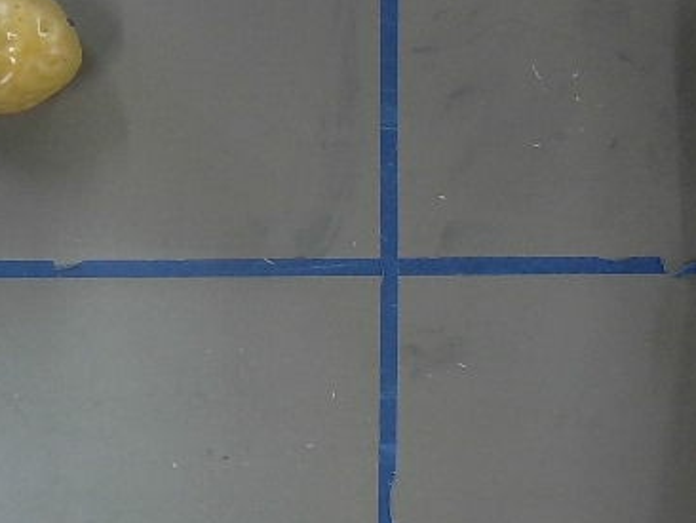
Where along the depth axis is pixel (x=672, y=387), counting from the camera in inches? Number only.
20.2
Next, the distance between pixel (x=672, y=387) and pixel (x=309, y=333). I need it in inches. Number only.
8.2
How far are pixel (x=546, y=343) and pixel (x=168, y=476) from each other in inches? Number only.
9.0
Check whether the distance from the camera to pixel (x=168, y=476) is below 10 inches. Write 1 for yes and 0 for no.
0
